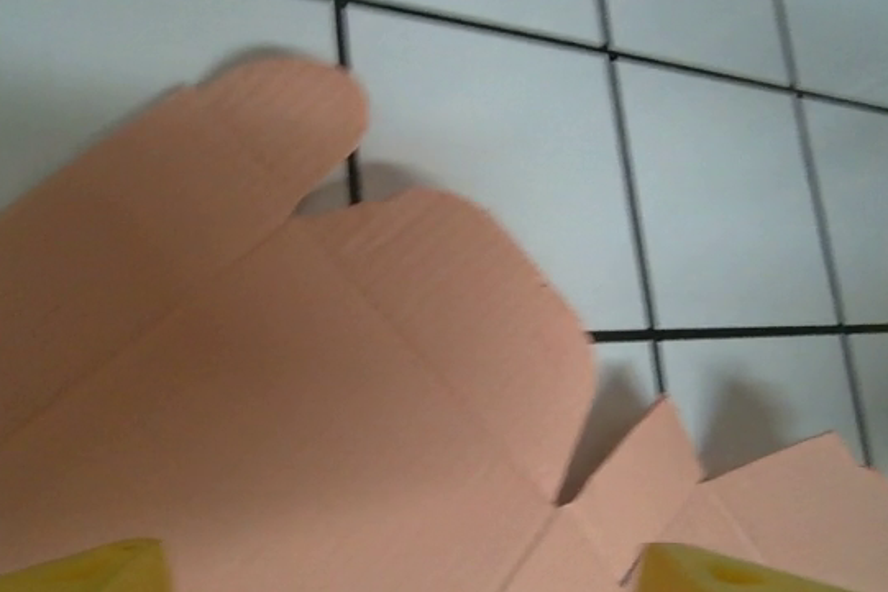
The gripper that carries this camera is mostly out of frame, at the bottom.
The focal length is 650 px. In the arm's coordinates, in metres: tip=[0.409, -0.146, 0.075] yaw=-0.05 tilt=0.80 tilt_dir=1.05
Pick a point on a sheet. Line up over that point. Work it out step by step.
Sheet: at (283, 482)
Spot straight below the gripper: (282, 541)
Error right in the picture ~ 0.000 m
Error up in the picture ~ 0.014 m
Picture right, in the arm's axes = (cos(yaw), sin(yaw)) = (cos(-0.05), sin(-0.05)) = (0.999, -0.050)
Picture up, in the arm's axes = (-sin(yaw), cos(yaw)) = (0.050, 0.999)
Move = error right * picture right + error up * picture up = 0.000 * (0.999, -0.050) + 0.014 * (0.050, 0.999) = (0.001, 0.014) m
Target = tip + move = (0.409, -0.146) + (0.001, 0.014) = (0.410, -0.132) m
Distance to move = sqrt(0.001**2 + 0.014**2) = 0.014 m
Lined up to begin with (within 0.02 m)? 0.014 < 0.02, so yes
